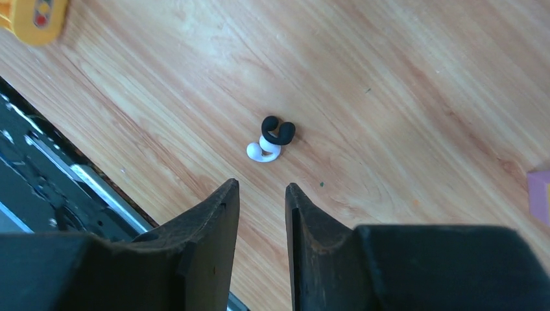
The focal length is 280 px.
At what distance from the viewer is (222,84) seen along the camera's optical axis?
0.737 ft

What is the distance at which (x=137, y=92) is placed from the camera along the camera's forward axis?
244 mm

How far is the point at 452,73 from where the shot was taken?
187 millimetres

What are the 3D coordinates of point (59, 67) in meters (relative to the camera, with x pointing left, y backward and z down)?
(0.197, -0.255, -0.080)

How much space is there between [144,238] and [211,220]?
0.074 ft

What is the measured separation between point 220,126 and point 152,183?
0.093 metres

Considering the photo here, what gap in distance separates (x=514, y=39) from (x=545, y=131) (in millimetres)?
66

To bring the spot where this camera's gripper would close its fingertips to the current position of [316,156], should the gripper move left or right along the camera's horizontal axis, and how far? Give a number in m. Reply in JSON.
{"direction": "right", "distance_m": 0.041}

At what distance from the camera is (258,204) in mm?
247

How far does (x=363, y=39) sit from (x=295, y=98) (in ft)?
0.205

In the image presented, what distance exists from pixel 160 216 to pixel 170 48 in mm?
158

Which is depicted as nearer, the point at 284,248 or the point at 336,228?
the point at 336,228

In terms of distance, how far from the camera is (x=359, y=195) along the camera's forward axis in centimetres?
22.5

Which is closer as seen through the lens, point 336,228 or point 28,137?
point 336,228

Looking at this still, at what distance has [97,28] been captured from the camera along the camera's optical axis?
236 mm

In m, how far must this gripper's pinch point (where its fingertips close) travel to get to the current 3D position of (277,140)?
0.067

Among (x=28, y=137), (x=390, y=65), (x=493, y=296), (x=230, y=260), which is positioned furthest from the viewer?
(x=28, y=137)

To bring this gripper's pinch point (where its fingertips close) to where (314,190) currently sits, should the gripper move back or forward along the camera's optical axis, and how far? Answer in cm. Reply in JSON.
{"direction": "forward", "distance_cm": 8.3}

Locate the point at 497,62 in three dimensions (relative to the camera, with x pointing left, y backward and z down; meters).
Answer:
(-0.147, -0.180, -0.060)

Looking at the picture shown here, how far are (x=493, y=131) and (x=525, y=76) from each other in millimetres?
38

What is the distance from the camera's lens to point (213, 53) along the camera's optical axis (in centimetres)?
21.9

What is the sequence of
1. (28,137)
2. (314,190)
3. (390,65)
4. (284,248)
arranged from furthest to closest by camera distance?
(28,137)
(284,248)
(314,190)
(390,65)

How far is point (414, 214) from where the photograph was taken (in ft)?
0.719

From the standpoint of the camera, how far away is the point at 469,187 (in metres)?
0.204

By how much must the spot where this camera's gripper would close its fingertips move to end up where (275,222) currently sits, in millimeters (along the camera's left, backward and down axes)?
(-9, -99, 43)

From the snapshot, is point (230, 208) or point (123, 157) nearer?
point (230, 208)

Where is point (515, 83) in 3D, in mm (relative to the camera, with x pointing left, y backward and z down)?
(-160, -180, -46)
